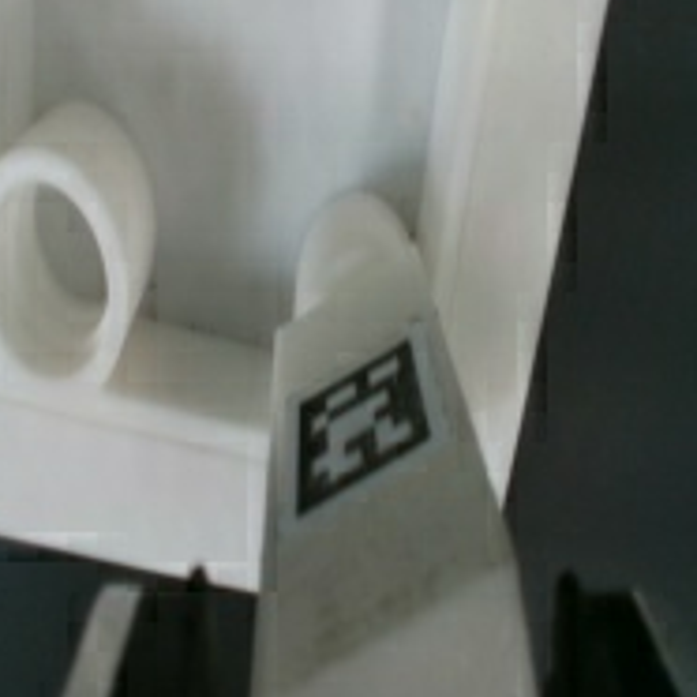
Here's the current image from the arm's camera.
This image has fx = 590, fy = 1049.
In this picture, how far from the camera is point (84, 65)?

141 mm.

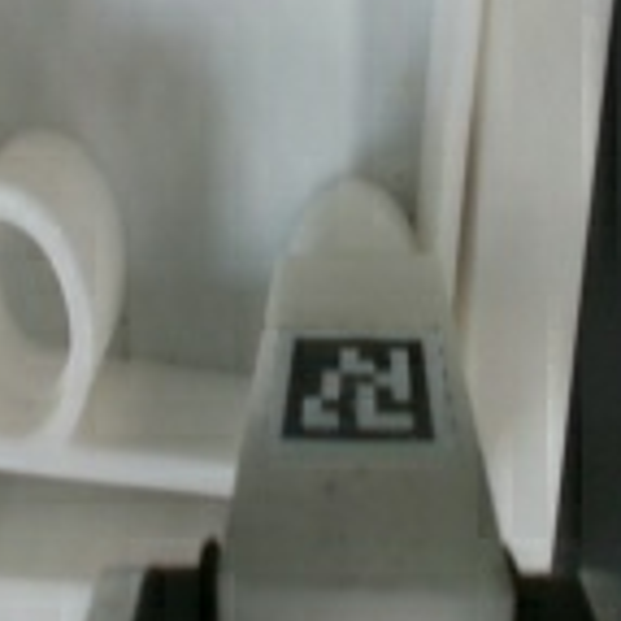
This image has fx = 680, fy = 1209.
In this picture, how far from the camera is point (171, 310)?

158 mm.

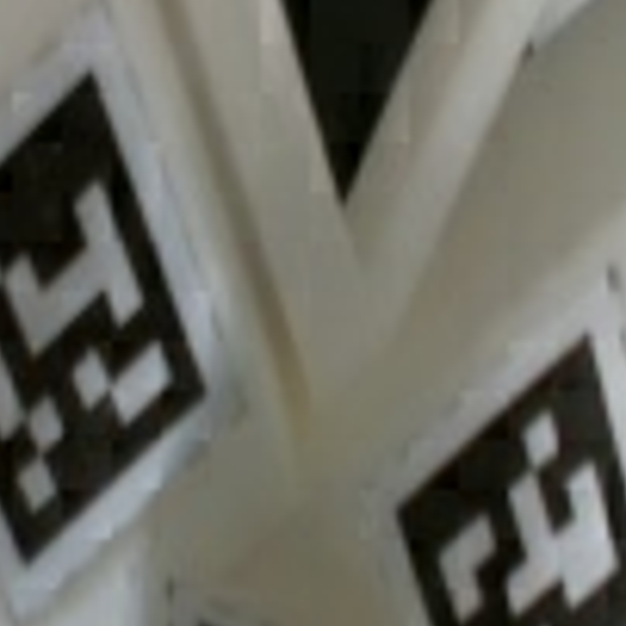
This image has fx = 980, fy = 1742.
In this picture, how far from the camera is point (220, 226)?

89 mm.

